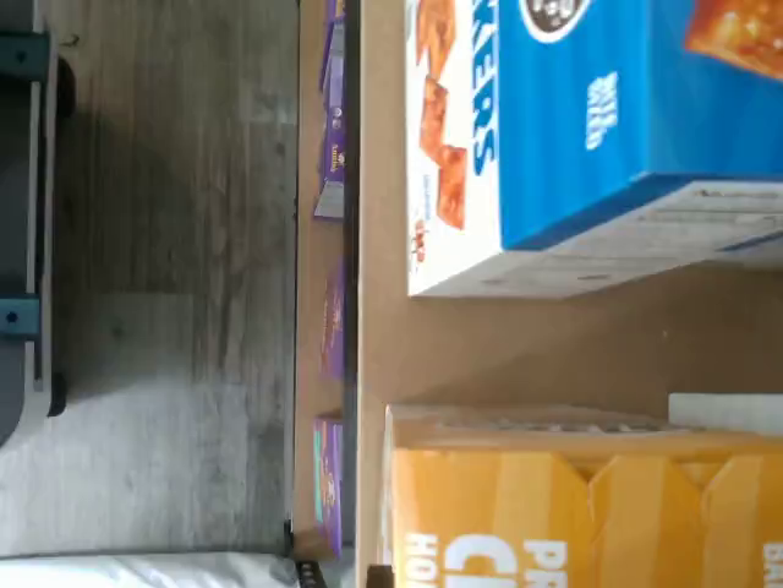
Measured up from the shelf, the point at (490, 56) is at 5.0 inches.
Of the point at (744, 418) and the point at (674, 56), the point at (744, 418) is lower.
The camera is 12.6 inches above the shelf.
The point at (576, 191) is 7.1 inches above the shelf.
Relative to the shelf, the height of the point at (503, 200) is 5.3 inches.
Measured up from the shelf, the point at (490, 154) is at 4.9 inches.
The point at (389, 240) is 0.0 inches above the shelf.
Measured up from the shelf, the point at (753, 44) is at 8.4 inches.
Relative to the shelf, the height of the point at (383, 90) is 0.0 inches.
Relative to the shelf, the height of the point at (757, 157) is 8.4 inches.
